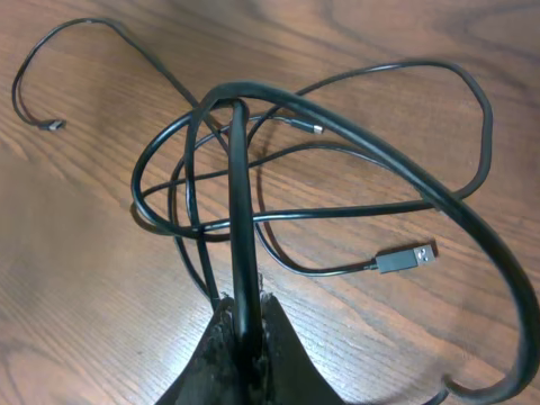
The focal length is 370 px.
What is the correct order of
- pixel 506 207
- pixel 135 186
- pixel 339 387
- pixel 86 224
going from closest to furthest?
pixel 506 207, pixel 339 387, pixel 135 186, pixel 86 224

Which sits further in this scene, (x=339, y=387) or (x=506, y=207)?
(x=339, y=387)

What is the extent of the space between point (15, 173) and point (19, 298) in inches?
6.07

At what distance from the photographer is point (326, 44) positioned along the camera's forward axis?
0.321 m

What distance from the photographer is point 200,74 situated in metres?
0.360

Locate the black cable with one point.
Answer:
[370,134]

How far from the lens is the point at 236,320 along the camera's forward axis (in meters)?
0.082

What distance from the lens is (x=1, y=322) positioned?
413 millimetres

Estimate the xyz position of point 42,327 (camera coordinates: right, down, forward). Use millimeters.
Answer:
(-256, 141, 390)

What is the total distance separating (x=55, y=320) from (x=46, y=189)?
0.495 ft

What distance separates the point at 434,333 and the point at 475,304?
0.034 meters

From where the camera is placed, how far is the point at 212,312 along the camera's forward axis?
32.6 centimetres

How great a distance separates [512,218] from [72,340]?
16.43 inches

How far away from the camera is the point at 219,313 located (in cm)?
8.2

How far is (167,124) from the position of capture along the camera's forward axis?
1.203 feet

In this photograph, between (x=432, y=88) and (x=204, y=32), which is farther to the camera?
(x=204, y=32)

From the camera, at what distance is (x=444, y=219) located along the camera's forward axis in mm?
276

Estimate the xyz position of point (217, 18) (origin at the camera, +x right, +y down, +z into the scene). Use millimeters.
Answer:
(-53, -185, 361)
